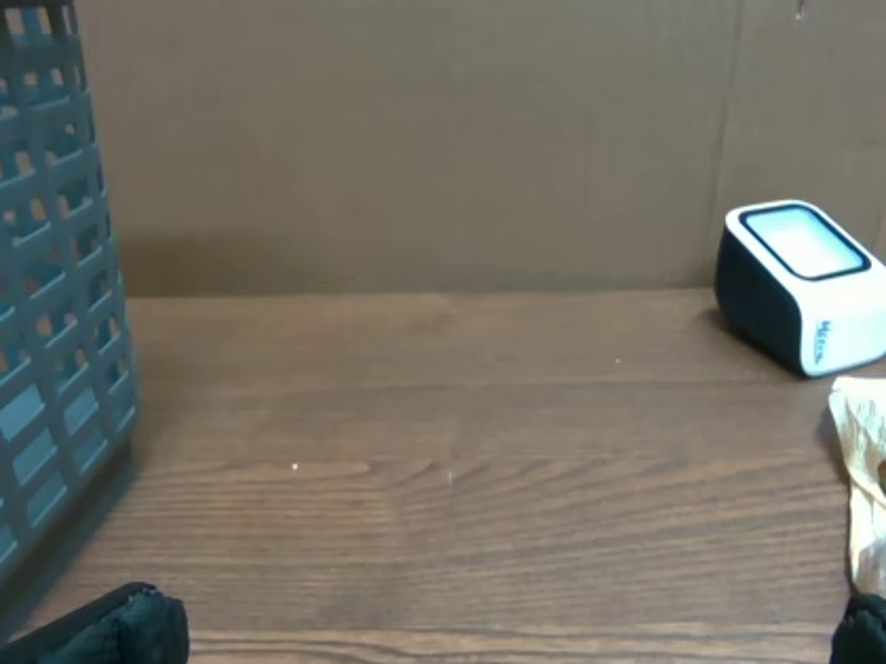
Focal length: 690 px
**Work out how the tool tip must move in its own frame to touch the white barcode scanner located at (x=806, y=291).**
right by 20.4 centimetres, down by 7.6 centimetres, forward by 36.7 centimetres

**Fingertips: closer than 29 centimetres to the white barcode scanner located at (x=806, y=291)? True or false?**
false

